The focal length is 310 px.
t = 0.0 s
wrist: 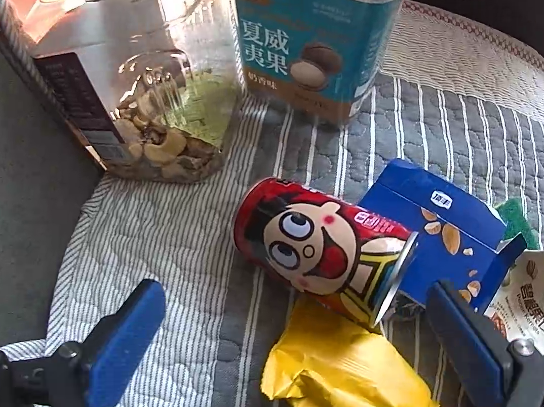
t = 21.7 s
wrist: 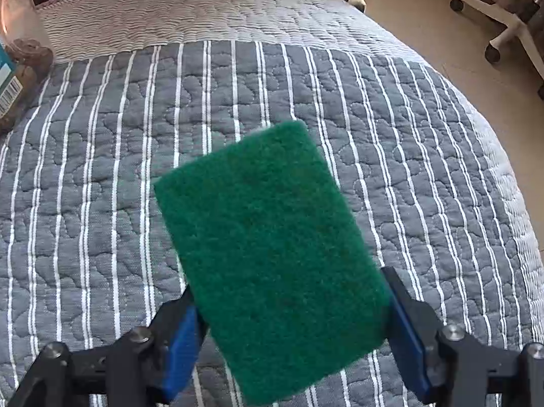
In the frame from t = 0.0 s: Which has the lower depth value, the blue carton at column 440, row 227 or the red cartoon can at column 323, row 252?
red cartoon can
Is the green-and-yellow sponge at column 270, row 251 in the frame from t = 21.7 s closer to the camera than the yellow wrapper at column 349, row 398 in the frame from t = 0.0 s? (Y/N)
Y
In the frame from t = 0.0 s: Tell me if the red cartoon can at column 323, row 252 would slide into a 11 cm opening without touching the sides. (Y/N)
Y
